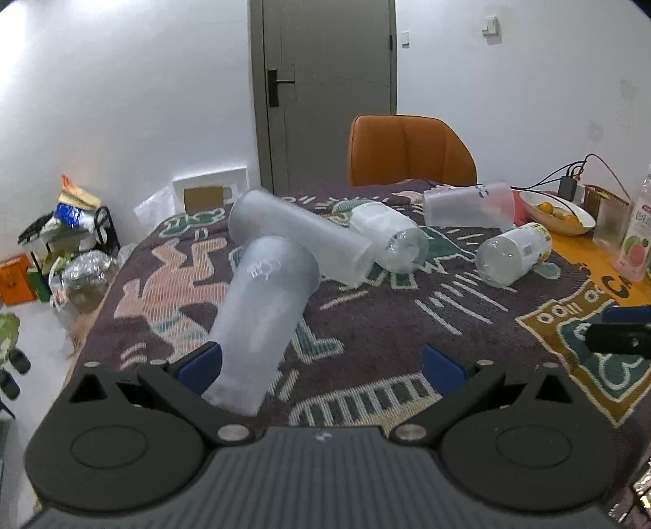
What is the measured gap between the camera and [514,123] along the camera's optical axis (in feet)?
2.866

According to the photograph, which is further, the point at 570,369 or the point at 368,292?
the point at 368,292

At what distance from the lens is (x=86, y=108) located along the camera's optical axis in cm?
112.2

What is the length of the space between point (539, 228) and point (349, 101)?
1.569 metres

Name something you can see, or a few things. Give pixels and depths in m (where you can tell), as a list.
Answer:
- juice bottle (639, 240)
- orange chair (407, 150): 0.888 m
- frosted plastic cup (265, 309): 0.229 m

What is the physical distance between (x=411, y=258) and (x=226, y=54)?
1594mm

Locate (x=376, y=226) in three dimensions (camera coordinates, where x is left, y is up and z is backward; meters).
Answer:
(-0.063, 0.053, -0.346)

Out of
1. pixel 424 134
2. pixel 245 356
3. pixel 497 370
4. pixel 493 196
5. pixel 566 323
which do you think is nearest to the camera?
pixel 497 370

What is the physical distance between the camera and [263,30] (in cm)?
123.0

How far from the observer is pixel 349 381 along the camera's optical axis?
0.765 ft

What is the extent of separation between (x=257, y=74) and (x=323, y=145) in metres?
0.578

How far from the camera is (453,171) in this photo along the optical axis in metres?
0.889

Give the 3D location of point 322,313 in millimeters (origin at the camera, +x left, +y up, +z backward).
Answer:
(0, -42, -304)

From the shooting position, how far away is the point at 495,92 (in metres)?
0.902

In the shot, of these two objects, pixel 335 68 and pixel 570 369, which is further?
pixel 335 68

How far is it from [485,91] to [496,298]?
3.657 ft

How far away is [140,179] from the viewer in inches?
57.82

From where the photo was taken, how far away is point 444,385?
10.7cm
